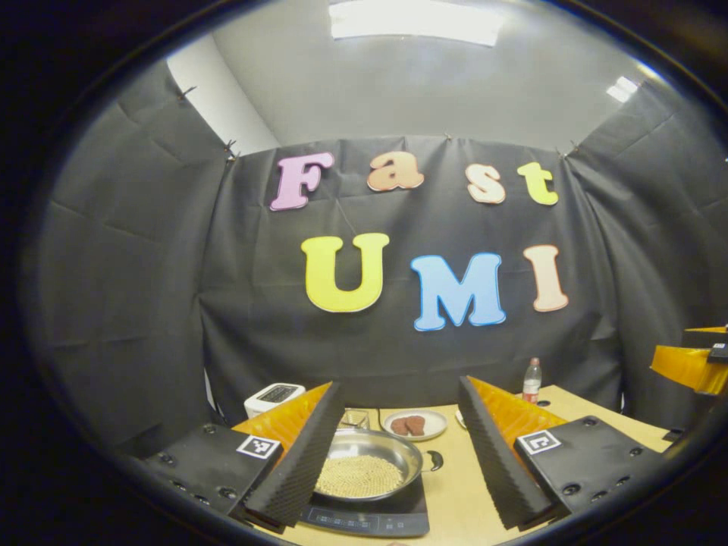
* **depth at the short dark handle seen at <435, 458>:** 0.333 m
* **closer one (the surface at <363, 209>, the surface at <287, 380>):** the surface at <287, 380>
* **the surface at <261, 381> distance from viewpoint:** 0.884 m
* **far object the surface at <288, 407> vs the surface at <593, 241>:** the surface at <593, 241>
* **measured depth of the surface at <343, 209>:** 1.038 m
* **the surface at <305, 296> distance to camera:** 0.934 m
